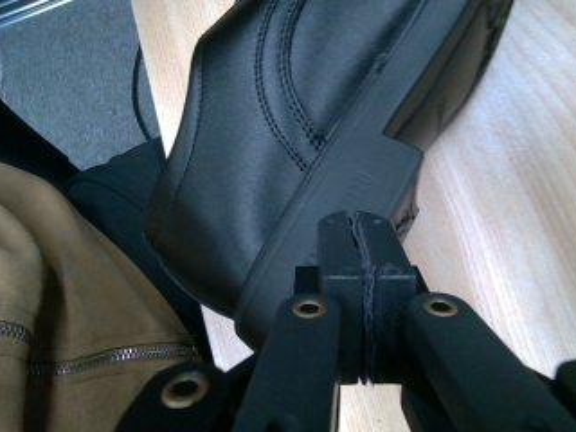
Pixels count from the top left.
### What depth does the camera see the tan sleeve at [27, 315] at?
0.207 m

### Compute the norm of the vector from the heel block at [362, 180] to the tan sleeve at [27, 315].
0.191 m

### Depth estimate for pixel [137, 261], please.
0.311 m

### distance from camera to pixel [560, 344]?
0.166 m

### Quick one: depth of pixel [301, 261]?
0.103 m

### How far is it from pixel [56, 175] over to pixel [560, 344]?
0.463 m

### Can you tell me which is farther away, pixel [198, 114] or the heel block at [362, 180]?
pixel [198, 114]

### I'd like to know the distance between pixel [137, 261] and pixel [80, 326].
0.067 m

